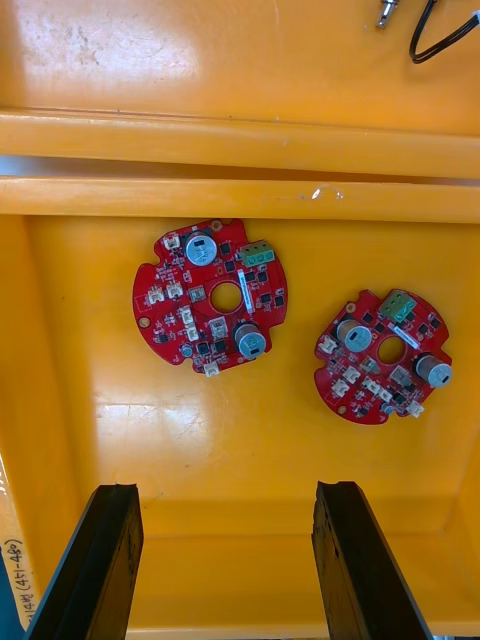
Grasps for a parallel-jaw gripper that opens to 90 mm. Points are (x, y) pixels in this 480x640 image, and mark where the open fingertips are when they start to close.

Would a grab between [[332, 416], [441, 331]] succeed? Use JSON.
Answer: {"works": true}

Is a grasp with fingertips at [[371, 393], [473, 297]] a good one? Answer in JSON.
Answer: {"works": false, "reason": "finger_hits_object"}

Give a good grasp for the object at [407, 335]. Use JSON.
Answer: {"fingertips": [[297, 357], [393, 420]]}

